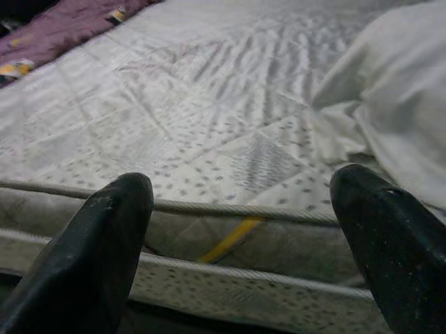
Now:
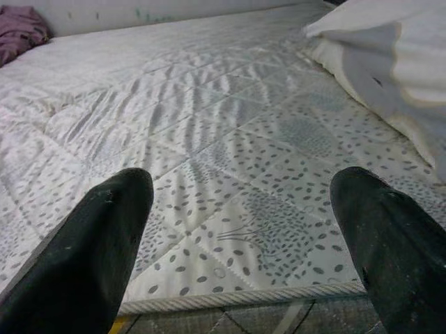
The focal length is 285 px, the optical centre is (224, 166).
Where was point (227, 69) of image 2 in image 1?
[343, 33]
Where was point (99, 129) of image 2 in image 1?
[219, 75]
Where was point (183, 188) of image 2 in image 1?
[305, 130]
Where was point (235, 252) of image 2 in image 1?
hidden
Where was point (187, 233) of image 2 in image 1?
[311, 165]
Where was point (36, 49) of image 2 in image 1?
[152, 7]
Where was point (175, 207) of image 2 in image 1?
[299, 144]
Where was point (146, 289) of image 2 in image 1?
[277, 200]
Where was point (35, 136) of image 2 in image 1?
[164, 76]
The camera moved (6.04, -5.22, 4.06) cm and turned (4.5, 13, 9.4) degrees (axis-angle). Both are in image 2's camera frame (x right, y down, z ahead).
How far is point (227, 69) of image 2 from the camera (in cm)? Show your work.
Same point in image 1: (343, 33)
Lens distortion: small
Without the rotation = (343, 33) rotated by (-4.5, -13, -9.4) degrees = (251, 55)
Shift in x = 251 − 227 = 24 px
Pixels from centre = 251 − 224 = 27 px
Depth = (focal length × move right − pixels from centre × move ahead) ÷ shift = (285 × 6.04 − 27 × 4.06) ÷ 24 = (1721.4 − 109.62) ÷ 24 = 1611.78 ÷ 24 = 67.2 cm
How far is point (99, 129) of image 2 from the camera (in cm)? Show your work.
Same point in image 1: (219, 75)
Lens distortion: small
Without the rotation = (219, 75) rotated by (-4.5, -13, -9.4) degrees = (141, 104)
Shift in x = 141 − 99 = 42 px
Pixels from centre = 141 − 224 = -83 px
Depth = (focal length × move right − pixels from centre × move ahead) ÷ shift = (285 × 6.04 − (-83) × 4.06) ÷ 42 = (1721.4 − (-336.98)) ÷ 42 = 2058.38 ÷ 42 = 49.0 cm
